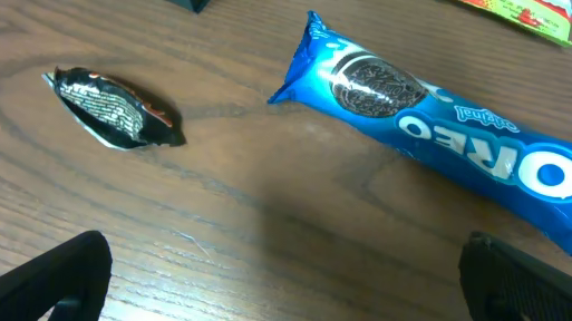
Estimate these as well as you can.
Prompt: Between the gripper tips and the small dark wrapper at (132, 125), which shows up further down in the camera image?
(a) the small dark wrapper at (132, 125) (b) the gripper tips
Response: (b) the gripper tips

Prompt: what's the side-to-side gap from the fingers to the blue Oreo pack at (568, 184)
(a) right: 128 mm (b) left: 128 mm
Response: (a) right: 128 mm

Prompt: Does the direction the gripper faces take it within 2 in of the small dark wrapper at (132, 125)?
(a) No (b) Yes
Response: (a) No

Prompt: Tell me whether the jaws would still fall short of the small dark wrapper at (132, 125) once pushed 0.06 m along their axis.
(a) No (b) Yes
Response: (b) Yes

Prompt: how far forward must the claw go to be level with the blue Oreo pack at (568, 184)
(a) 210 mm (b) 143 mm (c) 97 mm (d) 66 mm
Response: (d) 66 mm

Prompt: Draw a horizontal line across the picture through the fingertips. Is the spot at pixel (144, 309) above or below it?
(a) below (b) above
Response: (a) below

